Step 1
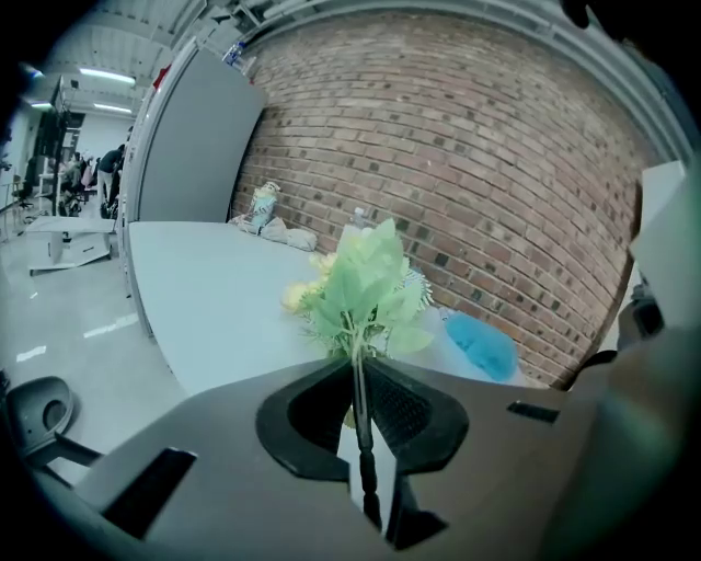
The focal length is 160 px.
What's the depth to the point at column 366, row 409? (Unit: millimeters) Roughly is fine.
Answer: 95 millimetres
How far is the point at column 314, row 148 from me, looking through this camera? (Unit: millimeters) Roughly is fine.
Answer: 606 millimetres
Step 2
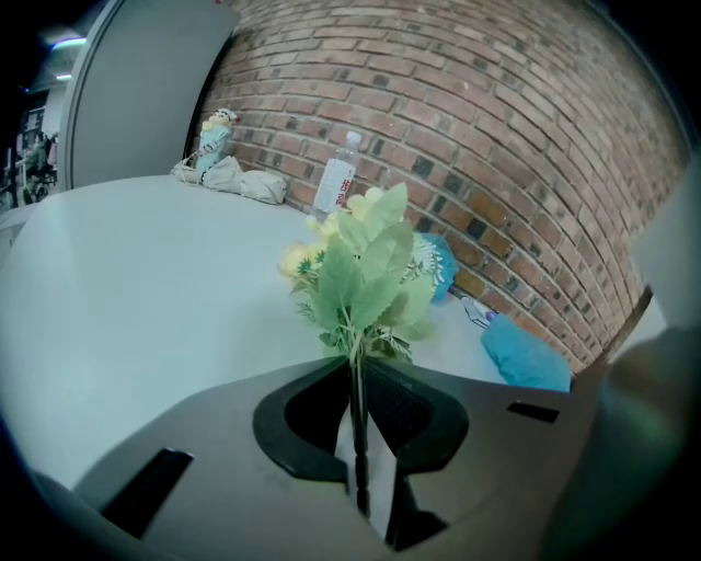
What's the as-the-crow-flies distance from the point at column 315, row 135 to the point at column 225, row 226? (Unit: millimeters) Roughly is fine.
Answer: 329 millimetres
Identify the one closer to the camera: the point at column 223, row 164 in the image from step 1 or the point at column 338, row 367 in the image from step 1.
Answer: the point at column 338, row 367 in the image from step 1
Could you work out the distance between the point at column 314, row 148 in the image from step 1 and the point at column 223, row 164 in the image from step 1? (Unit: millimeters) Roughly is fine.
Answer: 489 millimetres
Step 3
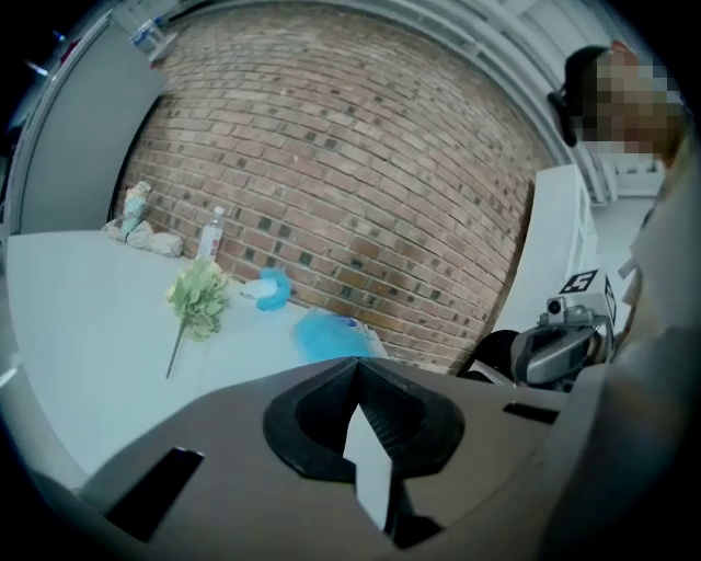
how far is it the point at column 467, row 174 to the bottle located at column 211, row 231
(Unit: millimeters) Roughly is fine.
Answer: 1007 millimetres
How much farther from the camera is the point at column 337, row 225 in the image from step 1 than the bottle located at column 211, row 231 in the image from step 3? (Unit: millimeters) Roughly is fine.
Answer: 215 millimetres
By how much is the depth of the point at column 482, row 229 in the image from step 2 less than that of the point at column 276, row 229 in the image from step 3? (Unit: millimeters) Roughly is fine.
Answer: 201 millimetres
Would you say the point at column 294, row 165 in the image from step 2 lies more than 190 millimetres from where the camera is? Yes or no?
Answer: yes
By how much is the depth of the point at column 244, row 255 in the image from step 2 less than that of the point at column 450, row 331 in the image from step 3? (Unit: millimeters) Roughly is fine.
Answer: 528 millimetres
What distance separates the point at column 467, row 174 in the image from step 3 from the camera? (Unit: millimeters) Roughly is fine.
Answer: 562 millimetres
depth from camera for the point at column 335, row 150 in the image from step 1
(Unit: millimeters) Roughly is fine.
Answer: 581 millimetres
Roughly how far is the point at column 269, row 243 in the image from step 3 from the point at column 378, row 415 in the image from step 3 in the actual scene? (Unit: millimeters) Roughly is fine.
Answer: 570 millimetres
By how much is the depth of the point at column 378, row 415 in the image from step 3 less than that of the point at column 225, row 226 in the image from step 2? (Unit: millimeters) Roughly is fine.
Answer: 129 millimetres
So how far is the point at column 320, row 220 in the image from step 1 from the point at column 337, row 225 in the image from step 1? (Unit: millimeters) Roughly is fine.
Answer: 84 millimetres
